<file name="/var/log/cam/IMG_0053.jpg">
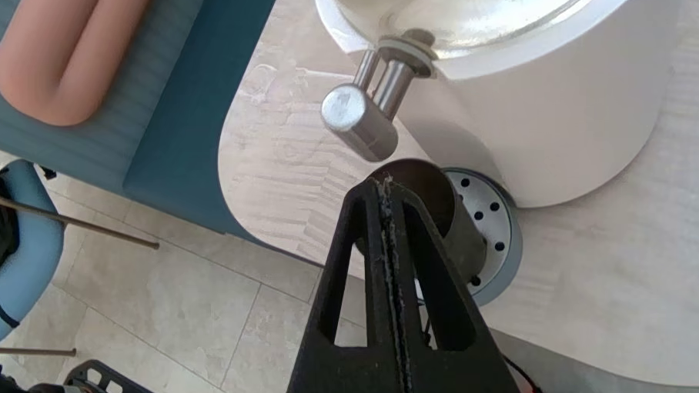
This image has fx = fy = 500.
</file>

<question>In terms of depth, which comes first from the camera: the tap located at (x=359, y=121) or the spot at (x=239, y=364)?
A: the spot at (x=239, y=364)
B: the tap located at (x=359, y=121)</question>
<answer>B</answer>
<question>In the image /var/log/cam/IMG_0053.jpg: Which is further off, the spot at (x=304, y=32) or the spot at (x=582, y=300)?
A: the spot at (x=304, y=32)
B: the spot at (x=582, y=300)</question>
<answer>A</answer>
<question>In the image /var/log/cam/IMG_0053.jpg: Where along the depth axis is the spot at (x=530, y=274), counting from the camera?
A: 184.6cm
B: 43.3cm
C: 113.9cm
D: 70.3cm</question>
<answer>B</answer>
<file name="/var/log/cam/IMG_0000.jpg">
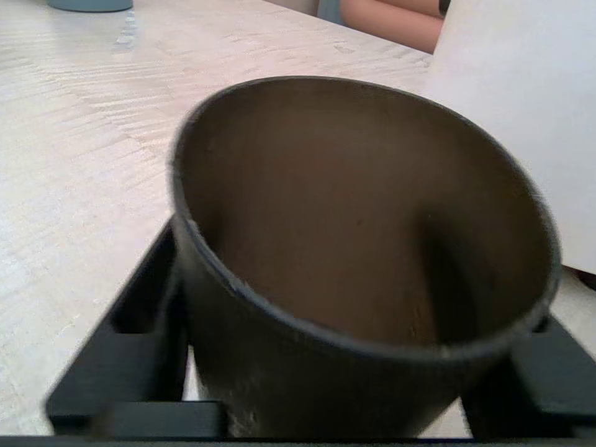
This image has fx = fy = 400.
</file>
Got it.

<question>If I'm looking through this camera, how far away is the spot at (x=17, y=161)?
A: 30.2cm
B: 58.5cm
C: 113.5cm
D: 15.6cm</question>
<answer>A</answer>
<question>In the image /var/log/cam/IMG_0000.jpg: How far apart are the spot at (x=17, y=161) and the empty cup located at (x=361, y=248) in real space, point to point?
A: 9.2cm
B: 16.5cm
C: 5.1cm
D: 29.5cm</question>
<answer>D</answer>
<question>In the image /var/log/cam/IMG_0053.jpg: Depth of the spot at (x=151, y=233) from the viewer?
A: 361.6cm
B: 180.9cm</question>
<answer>B</answer>
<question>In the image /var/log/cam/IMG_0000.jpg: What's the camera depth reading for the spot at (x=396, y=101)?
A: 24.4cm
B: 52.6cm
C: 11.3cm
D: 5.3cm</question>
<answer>C</answer>
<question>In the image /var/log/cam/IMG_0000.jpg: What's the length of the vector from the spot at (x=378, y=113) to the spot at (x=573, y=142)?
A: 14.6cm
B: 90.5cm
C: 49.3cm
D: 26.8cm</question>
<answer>A</answer>
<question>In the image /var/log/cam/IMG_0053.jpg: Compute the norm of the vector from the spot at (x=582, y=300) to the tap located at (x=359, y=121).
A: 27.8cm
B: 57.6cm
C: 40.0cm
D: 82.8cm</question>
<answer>A</answer>
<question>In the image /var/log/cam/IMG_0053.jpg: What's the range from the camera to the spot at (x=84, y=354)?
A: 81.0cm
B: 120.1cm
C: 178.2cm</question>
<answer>C</answer>
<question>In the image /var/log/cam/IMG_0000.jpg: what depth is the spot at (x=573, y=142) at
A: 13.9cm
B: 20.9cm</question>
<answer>B</answer>
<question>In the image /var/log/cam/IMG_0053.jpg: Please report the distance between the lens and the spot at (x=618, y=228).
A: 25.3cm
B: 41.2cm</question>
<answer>B</answer>
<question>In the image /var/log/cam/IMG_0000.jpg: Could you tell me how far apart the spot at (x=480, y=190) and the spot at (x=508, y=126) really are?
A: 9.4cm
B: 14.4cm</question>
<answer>B</answer>
